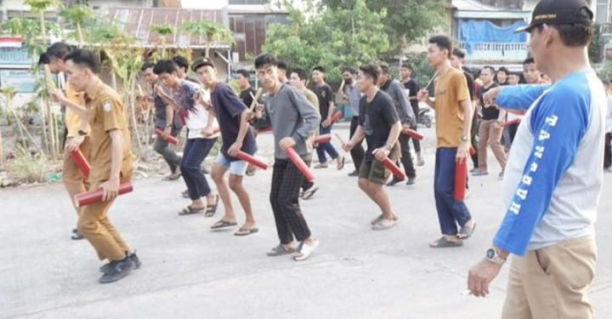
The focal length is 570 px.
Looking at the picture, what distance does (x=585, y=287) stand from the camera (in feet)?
6.61

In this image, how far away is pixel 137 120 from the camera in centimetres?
1089

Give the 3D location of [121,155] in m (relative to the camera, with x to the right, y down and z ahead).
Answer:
(-1.34, -0.03, 4.12)

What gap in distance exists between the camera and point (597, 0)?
26.9 m

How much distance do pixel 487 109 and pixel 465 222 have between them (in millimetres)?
3841

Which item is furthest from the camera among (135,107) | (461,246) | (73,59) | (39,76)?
(135,107)

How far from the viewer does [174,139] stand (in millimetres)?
7246

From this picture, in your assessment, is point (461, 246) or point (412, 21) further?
point (412, 21)

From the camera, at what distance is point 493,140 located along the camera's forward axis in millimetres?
8289

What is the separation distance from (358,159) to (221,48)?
13007 millimetres

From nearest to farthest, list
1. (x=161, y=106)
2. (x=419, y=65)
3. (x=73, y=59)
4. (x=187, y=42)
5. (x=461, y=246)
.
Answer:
(x=73, y=59) → (x=461, y=246) → (x=161, y=106) → (x=187, y=42) → (x=419, y=65)

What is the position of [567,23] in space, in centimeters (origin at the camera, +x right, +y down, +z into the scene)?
(87, -45, 189)

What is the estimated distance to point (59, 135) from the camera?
9.65 meters

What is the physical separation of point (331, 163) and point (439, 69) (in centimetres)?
498

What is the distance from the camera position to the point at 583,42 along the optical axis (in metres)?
1.94

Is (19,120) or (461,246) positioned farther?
(19,120)

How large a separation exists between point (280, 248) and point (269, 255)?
0.11 meters

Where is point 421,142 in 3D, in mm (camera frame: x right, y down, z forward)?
(2597, -383, 12828)

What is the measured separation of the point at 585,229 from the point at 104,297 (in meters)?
3.20

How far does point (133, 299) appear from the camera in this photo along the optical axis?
3.96 meters

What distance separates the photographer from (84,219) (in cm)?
416

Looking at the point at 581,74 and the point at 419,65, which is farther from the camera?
the point at 419,65

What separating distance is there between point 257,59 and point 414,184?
3821 mm
